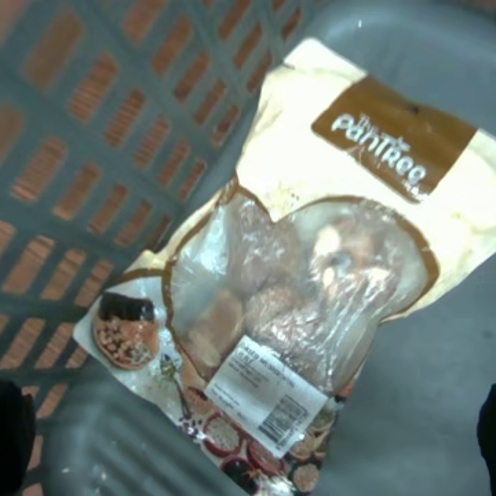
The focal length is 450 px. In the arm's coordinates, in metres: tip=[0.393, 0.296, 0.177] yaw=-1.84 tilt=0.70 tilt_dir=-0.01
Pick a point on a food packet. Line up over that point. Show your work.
Food packet: pixel (376, 197)
Going straight down, the gripper lands at: (293, 376)
Error right in the picture ≈ 0.043 m
Error up in the picture ≈ 0.086 m
Picture right, in the arm's axes = (cos(yaw), sin(yaw)) = (cos(-1.84), sin(-1.84)) = (-0.266, -0.964)
Picture up, in the arm's axes = (-sin(yaw), cos(yaw)) = (0.964, -0.266)
Move = error right * picture right + error up * picture up = 0.043 * (-0.266, -0.964) + 0.086 * (0.964, -0.266) = (0.071, -0.064) m
Goal = tip + move = (0.393, 0.296) + (0.071, -0.064) = (0.464, 0.232) m
Length of the move = sqrt(0.071^2 + (-0.064)^2) = 0.096 m
Lined up before moving (within 0.02 m)? 0.096 >= 0.02, so no
